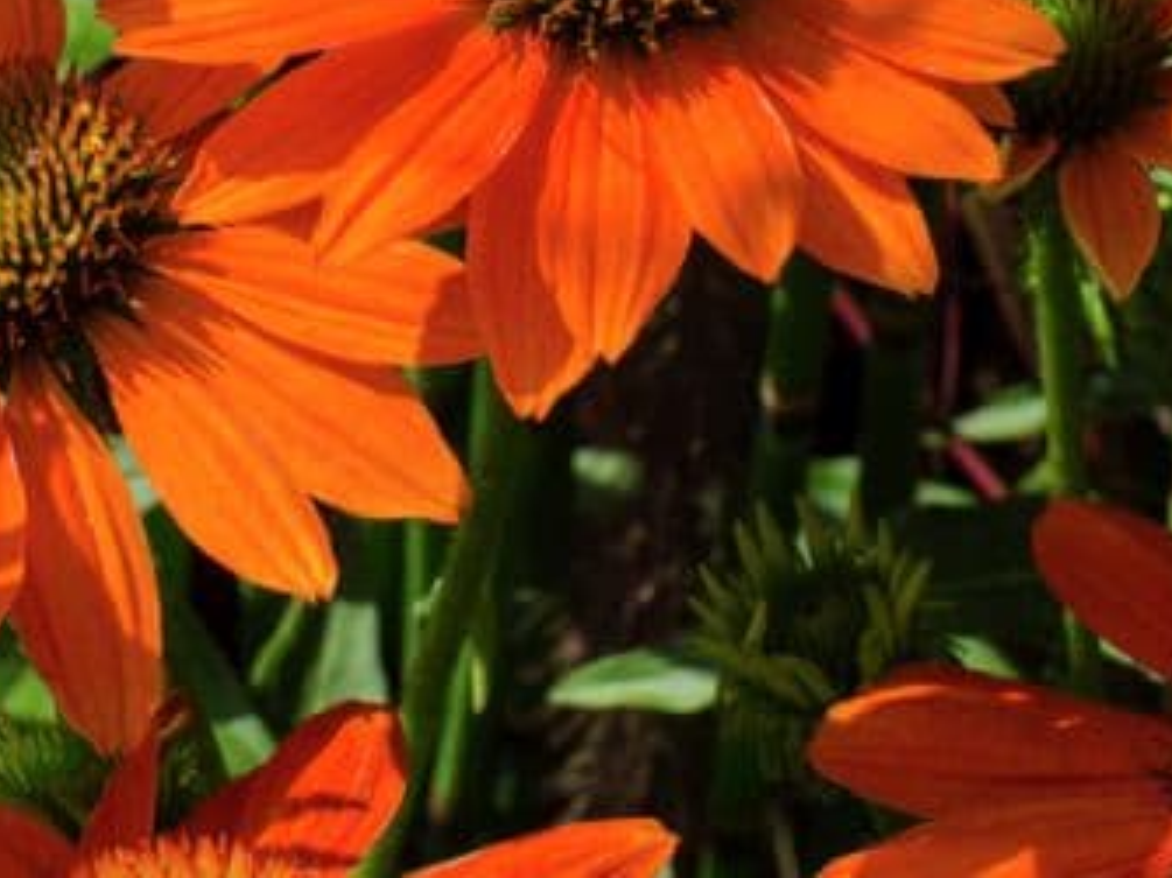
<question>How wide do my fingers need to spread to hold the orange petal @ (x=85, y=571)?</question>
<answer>1.3 centimetres.</answer>
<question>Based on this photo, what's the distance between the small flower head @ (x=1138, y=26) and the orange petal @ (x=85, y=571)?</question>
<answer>13.0 centimetres.</answer>
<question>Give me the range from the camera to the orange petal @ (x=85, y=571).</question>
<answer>48.8 centimetres.</answer>
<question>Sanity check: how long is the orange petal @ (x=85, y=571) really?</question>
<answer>3.7 centimetres.</answer>
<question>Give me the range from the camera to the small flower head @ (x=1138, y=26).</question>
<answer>53.8 centimetres.</answer>
